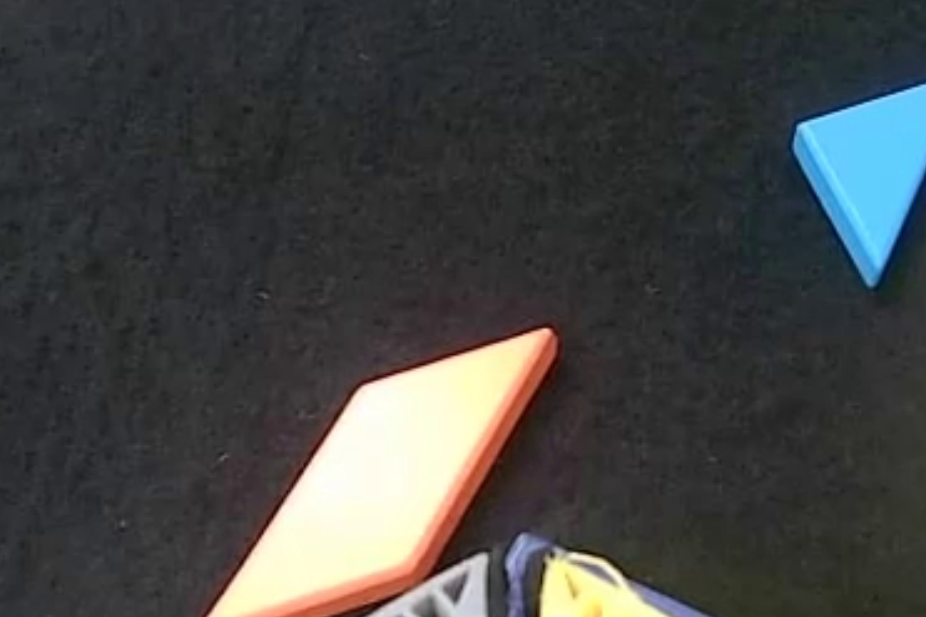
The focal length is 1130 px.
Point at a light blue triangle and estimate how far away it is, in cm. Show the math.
Position in the image: (882, 162)
Opposite edges: (795, 128), (923, 183)
Size in pixels = sqrt((923 - 795)^2 + (183 - 128)^2) = 139 px
Physical size ≈ 2.5 cm
Distance = focal length * physical size / size in pixels = 1130 * 2.5 / 139 = 20.3 cm
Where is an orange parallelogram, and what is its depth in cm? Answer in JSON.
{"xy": [384, 478], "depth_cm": 18.6}
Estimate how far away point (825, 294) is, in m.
0.20
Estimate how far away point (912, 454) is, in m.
0.18
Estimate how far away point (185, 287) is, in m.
0.21
